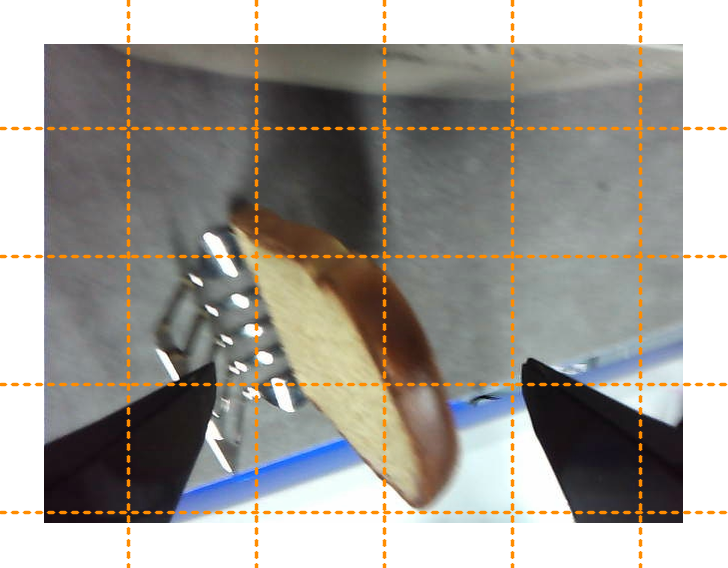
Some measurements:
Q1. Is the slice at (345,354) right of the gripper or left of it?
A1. left

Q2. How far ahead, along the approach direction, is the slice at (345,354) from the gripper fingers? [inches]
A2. approx. 1.4 inches

